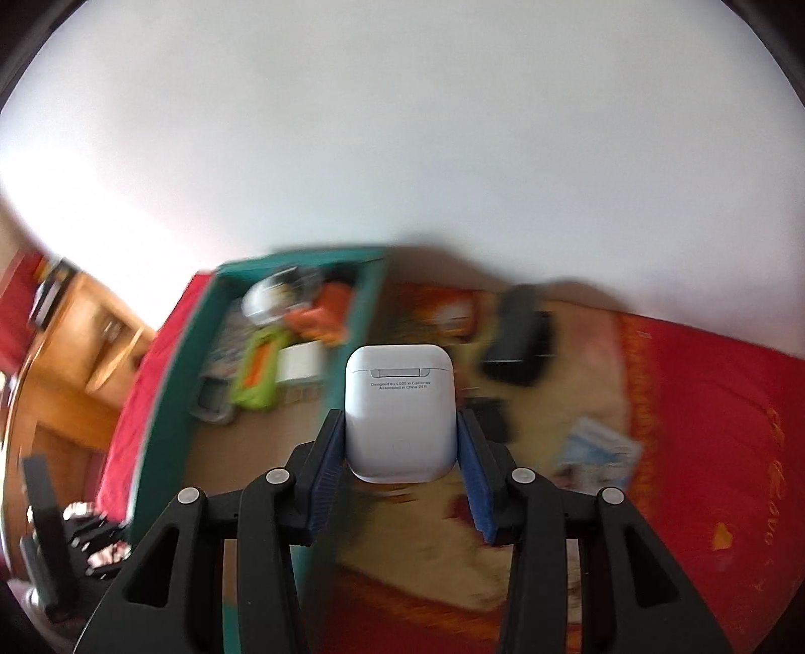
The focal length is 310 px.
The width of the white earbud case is 0.040 m.
